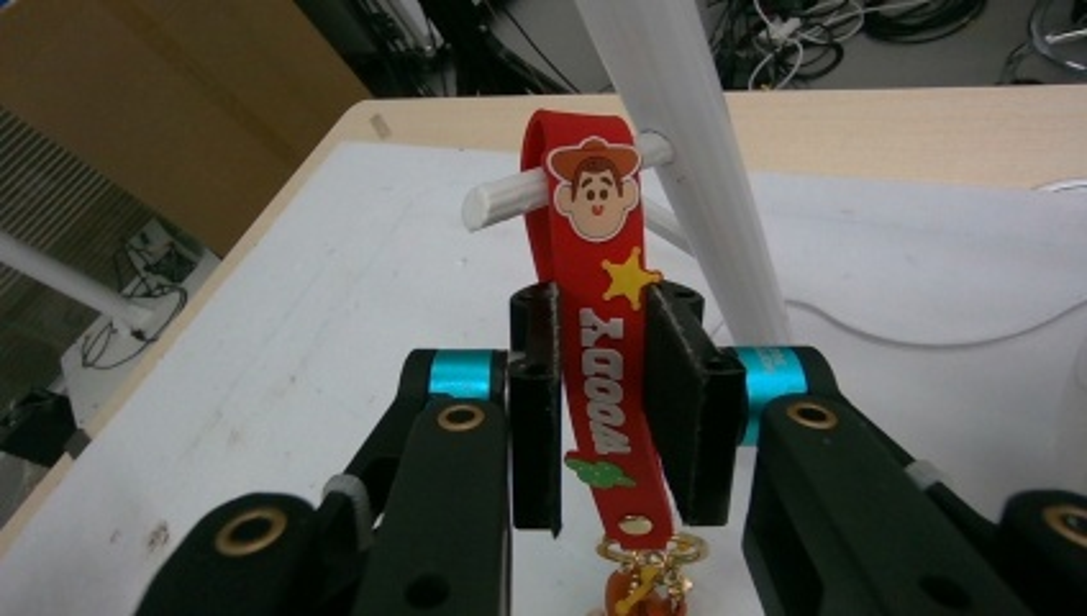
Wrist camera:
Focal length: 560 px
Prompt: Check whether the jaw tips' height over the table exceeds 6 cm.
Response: Yep.

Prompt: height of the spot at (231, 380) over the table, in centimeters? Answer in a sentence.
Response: It's 0.0 cm up.

